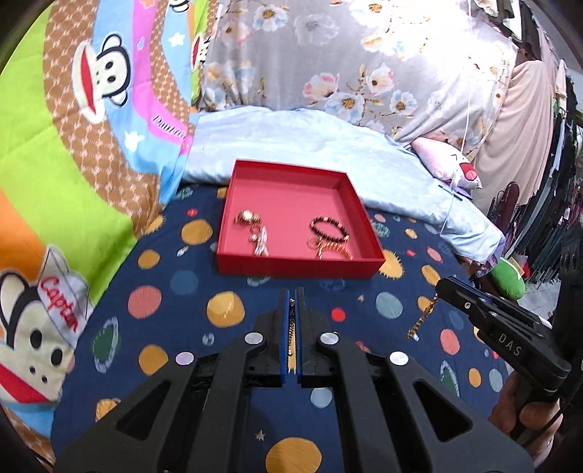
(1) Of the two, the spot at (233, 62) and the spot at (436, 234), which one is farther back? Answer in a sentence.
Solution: The farther one is the spot at (233, 62).
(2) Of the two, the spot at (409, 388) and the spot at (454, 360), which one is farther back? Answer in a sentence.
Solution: The farther one is the spot at (454, 360).
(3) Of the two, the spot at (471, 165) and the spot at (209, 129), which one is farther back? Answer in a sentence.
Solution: The farther one is the spot at (471, 165).
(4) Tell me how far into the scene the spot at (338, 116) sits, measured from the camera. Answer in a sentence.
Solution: Its depth is about 1114 mm.
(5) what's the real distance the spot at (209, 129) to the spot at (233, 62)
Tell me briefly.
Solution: 535 mm or so.
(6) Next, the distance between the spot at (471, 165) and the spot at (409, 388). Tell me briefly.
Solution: About 1432 mm apart.
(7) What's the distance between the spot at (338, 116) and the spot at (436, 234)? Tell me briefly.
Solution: 899 mm
